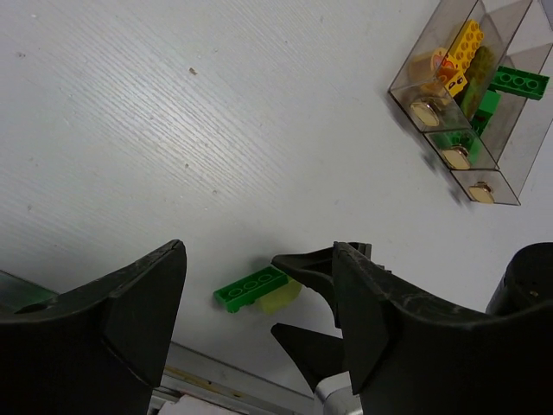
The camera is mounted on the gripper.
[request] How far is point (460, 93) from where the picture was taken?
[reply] 42 centimetres
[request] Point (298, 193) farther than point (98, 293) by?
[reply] 27 centimetres
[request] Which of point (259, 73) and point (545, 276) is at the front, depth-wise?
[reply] point (545, 276)
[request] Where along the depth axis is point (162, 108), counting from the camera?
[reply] 28 centimetres
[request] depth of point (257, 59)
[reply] 32 centimetres
